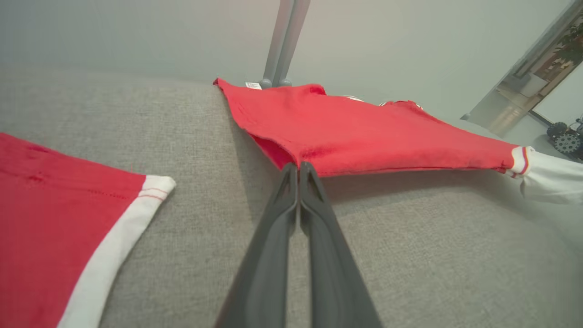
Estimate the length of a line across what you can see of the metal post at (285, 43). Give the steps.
Physical span ≈ 6.6 cm
Edge pixels: (271, 40), (295, 46)
Span in pixels = √((295 - 271)² + (46 - 40)²) = 25 px
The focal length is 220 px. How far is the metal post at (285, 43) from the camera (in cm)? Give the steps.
Distance from the camera = focal length × physical span / span in pixels = 220 × 6.6 / 25 = 58.1 cm
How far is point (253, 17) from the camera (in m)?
0.498
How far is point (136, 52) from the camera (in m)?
0.474
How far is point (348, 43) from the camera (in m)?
0.623
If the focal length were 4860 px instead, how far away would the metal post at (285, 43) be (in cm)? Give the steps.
Distance from the camera = focal length × physical span / span in pixels = 4860 × 6.6 / 25 = 1283.0 cm
